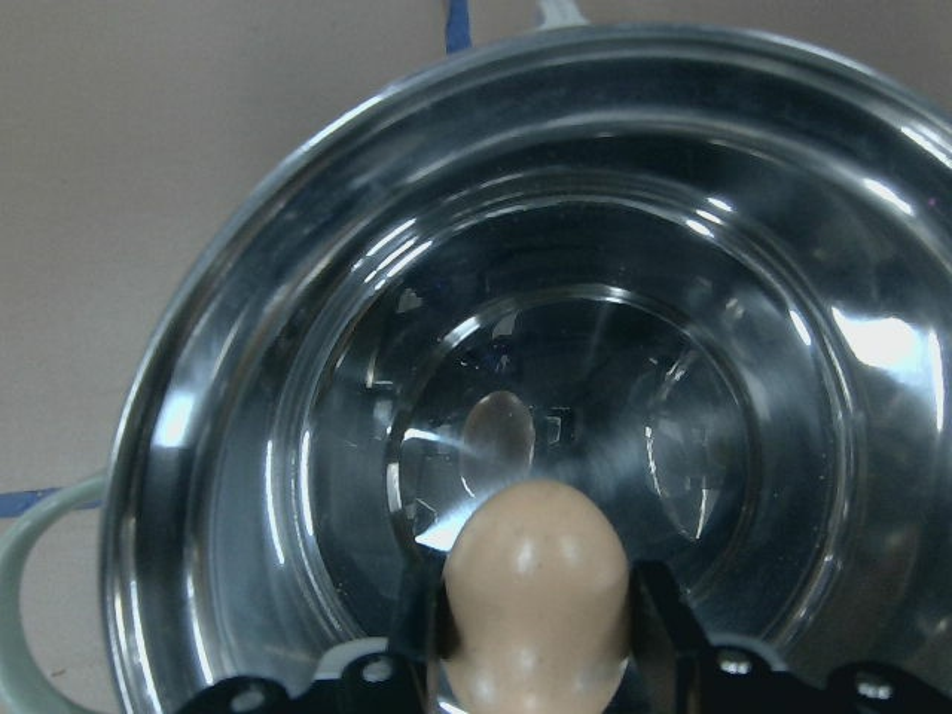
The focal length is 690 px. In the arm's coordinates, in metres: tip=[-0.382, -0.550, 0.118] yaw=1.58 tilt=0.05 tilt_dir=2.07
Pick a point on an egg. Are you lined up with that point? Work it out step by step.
Egg: pixel (537, 564)
Spot straight below the gripper: (533, 606)
Offset right in the picture ≈ -0.003 m
Offset up in the picture ≈ 0.020 m
Picture right, in the arm's axes = (cos(yaw), sin(yaw)) = (cos(1.58), sin(1.58)) = (-0.009, 1.000)
Picture up, in the arm's axes = (-sin(yaw), cos(yaw)) = (-1.000, -0.009)
Move = offset right × picture right + offset up × picture up = -0.003 × (-0.009, 1.000) + 0.020 × (-1.000, -0.009) = (-0.020, -0.003) m
Target = tip + move = (-0.382, -0.550) + (-0.020, -0.003) = (-0.402, -0.553) m
Distance to move = √((-0.020)² + (-0.003)²) = 0.02022 m
Lined up (within 0.02 m)? 0.02022 ≥ 0.02, so no
